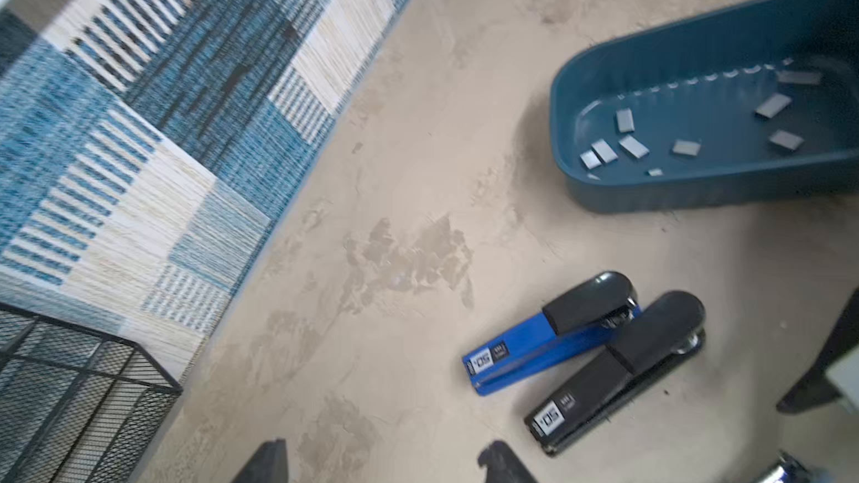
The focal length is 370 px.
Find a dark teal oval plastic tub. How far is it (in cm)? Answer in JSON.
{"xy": [693, 72], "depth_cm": 37.1}
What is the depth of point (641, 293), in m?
0.320
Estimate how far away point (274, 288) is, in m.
0.537
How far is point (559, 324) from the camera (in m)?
0.289
